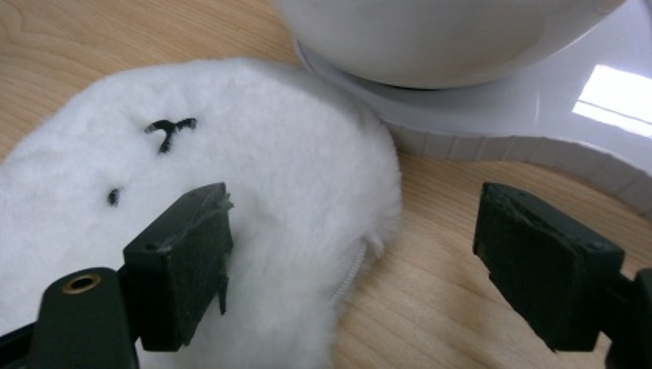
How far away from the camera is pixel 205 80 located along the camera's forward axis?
0.412 ft

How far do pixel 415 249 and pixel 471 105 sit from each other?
62 millimetres

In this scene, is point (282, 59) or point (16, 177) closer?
point (16, 177)

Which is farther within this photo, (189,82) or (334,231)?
(189,82)

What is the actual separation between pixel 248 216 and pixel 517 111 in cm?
10.8

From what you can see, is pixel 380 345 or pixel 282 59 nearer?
pixel 380 345

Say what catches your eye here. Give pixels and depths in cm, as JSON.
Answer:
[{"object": "fluffy white pouch", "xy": [276, 152], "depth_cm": 10.5}]

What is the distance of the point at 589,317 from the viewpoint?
0.211ft

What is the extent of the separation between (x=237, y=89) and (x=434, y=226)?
0.087m

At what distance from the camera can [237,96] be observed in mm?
119

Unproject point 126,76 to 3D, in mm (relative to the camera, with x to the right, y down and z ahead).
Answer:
(-81, -44, 136)

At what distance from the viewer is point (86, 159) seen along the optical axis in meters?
0.113

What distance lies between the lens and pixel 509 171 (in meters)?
0.131

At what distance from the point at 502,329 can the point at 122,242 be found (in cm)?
11.8

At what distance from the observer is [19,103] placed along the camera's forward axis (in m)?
0.186

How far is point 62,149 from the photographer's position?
11.5cm

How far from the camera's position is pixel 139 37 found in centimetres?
20.5

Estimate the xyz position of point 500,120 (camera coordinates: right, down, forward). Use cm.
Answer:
(6.7, -2.4, 12.7)
